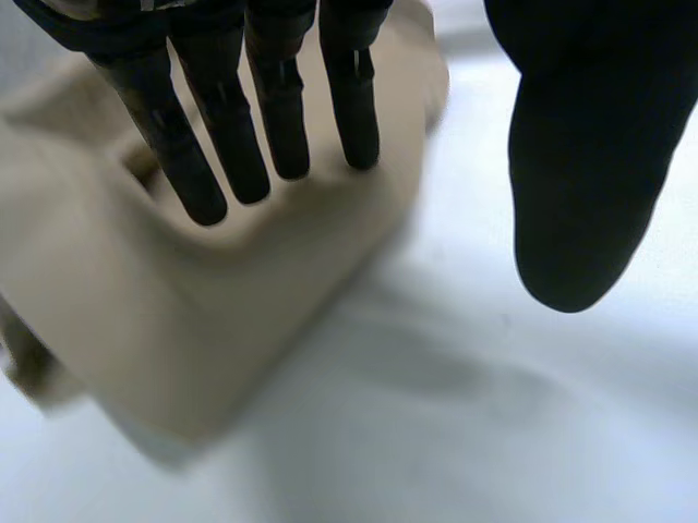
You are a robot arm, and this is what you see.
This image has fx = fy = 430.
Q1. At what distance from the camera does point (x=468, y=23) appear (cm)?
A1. 42.5 cm

